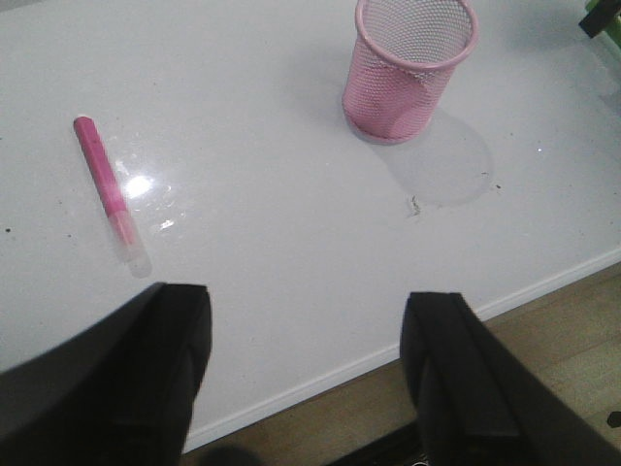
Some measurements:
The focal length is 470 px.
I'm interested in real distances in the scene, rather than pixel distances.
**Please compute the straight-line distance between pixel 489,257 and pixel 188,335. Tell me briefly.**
Roughly 32.4 centimetres.

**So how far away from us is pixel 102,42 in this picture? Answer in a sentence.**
I'd estimate 44.1 centimetres.

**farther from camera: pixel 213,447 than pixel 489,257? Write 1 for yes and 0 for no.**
0

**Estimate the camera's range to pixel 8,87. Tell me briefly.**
Looks like 41.4 centimetres.

